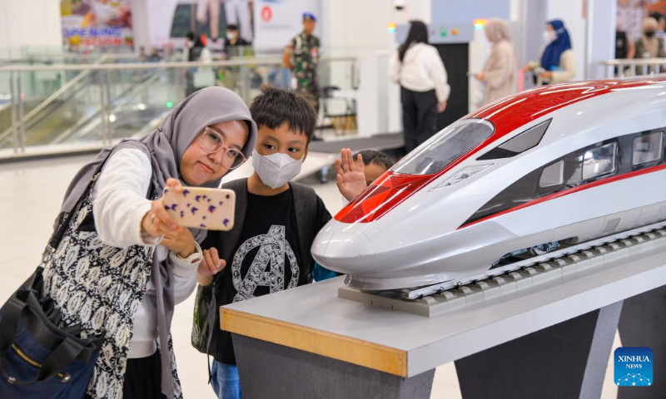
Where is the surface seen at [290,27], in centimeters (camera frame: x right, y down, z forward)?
(-86, -353, 1659)

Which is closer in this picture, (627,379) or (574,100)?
(574,100)

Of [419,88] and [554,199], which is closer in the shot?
[554,199]

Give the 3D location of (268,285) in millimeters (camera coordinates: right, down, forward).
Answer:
(-170, 228, 2137)

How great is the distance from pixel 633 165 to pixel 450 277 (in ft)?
2.50

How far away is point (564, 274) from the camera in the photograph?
79.8 inches

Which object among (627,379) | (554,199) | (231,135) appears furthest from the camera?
(627,379)

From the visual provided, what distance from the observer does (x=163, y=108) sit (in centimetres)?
1119

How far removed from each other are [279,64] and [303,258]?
9.81 m

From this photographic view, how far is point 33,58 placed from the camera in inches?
424

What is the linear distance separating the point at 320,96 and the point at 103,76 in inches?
131

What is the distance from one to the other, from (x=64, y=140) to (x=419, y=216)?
9.36m

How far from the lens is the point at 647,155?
2334mm

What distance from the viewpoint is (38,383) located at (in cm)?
162

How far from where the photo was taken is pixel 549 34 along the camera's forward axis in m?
8.96

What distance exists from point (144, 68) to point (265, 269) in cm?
913

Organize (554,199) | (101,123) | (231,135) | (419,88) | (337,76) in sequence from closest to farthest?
(231,135), (554,199), (419,88), (101,123), (337,76)

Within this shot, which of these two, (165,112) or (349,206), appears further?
(165,112)

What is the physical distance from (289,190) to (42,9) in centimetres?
1255

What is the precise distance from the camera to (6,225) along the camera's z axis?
21.0 ft

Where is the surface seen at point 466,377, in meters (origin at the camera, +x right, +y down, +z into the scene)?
(0.41, 0.55, 2.50)

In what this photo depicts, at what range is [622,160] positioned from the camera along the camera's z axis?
7.38 ft

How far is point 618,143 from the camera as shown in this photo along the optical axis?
2.24 meters
